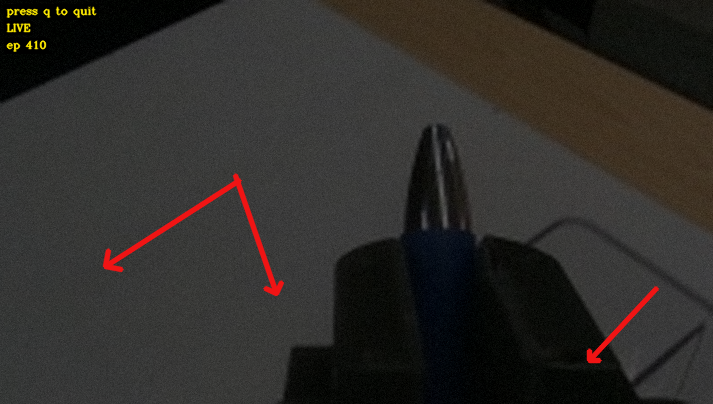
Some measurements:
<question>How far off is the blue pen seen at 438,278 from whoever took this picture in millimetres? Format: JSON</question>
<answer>{"value_mm": 93}</answer>
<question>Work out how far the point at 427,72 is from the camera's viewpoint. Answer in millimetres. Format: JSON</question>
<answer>{"value_mm": 433}</answer>
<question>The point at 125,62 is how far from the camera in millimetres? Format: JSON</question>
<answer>{"value_mm": 463}</answer>
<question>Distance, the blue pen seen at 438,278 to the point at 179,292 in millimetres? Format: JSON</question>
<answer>{"value_mm": 253}</answer>
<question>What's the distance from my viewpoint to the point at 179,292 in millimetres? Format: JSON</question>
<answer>{"value_mm": 329}</answer>
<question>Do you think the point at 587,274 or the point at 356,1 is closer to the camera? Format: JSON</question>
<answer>{"value": "point at 587,274"}</answer>
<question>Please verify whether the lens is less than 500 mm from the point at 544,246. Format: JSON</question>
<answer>{"value": true}</answer>
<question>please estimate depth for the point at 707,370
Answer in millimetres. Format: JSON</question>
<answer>{"value_mm": 284}</answer>
